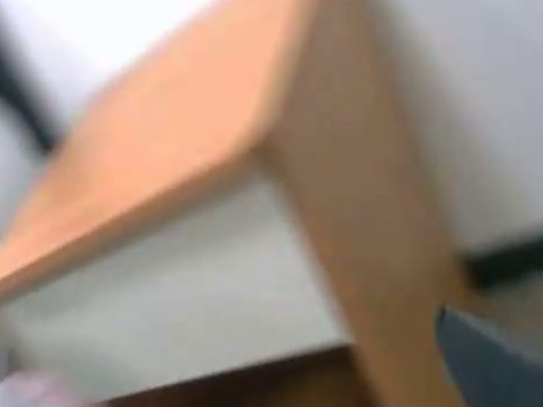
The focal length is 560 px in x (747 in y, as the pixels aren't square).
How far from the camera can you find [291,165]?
43.2 cm

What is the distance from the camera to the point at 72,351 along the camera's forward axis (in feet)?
1.890

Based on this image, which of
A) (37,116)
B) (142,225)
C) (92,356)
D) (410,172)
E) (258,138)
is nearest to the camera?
(258,138)

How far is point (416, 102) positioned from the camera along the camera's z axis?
0.760 metres

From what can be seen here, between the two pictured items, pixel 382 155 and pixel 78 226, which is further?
pixel 382 155

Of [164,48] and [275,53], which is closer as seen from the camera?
[275,53]

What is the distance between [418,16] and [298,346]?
0.360 m

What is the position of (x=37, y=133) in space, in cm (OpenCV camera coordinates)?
(-37.6, -8.6, 85.6)

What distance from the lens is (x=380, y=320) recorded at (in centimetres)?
53.5

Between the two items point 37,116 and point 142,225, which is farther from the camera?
point 37,116

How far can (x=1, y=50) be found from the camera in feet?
2.679

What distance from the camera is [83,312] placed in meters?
0.538

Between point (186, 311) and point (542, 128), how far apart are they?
48.8 centimetres

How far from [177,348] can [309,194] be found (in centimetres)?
18.4

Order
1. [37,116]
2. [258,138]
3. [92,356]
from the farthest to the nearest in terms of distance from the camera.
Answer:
[37,116] → [92,356] → [258,138]

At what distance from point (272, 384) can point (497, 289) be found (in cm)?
33.6

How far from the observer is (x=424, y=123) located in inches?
30.40

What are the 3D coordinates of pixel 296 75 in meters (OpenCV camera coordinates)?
(0.018, -0.077, 0.474)

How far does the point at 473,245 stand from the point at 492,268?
3.7 centimetres

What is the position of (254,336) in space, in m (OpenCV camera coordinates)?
(-0.015, 0.092, 0.505)

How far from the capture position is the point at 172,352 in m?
0.539

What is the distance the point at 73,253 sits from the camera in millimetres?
473

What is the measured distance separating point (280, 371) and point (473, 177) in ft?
1.086
